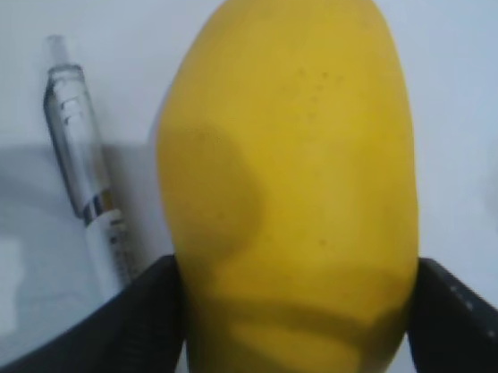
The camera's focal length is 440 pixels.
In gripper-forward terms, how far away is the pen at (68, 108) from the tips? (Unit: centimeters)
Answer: 3.0 cm.
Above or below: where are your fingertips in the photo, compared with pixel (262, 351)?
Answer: Above.
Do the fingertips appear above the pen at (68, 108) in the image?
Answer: No.
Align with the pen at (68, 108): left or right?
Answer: Left.
